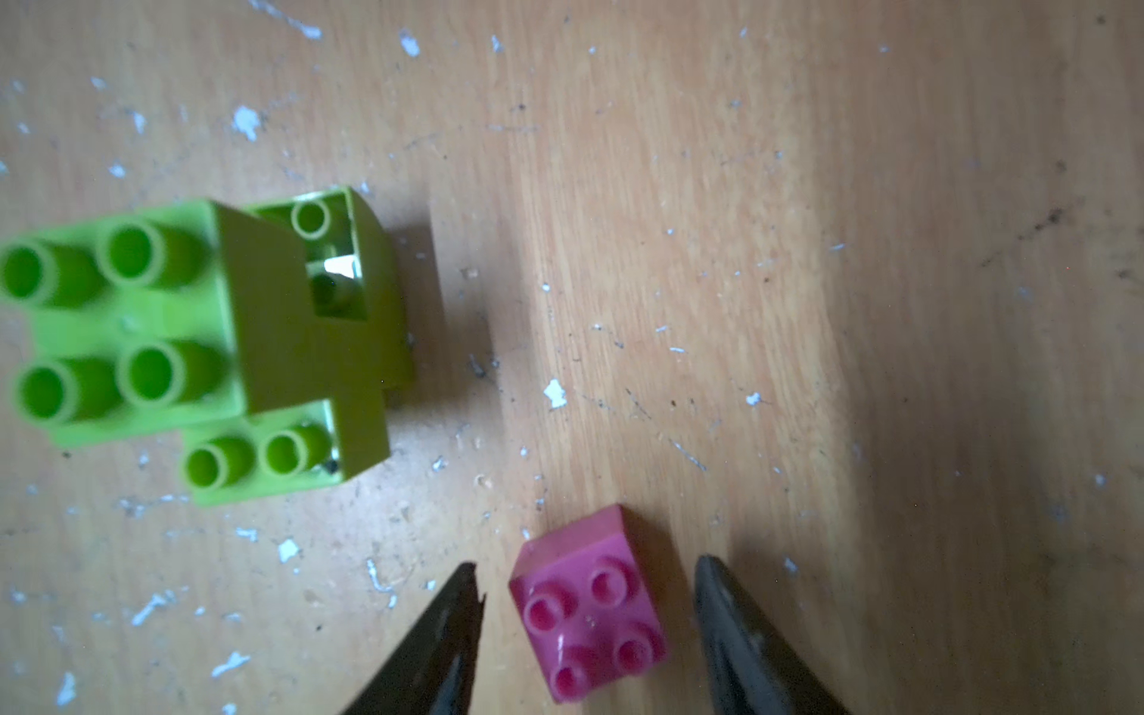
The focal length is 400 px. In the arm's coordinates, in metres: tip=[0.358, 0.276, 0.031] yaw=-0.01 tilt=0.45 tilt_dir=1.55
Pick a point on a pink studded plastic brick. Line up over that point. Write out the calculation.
Pink studded plastic brick: at (581, 597)
Where the gripper would land: (578, 582)
Gap right in the picture ≈ 0.001 m
Gap up in the picture ≈ -0.003 m
Picture right, in the arm's axes = (cos(yaw), sin(yaw)) = (cos(-0.01), sin(-0.01)) = (1.000, -0.010)
Picture up, in the arm's axes = (-sin(yaw), cos(yaw)) = (0.010, 1.000)
Move = gap right × picture right + gap up × picture up = 0.001 × (1.000, -0.010) + (-0.003) × (0.010, 1.000) = (0.001, -0.003) m
Target = tip + move = (0.358, 0.276) + (0.001, -0.003) = (0.359, 0.273) m
Distance to move = √(0.001² + (-0.003)²) = 0.003 m
Lined up before the move (within 0.02 m)? 0.003 < 0.02, so yes
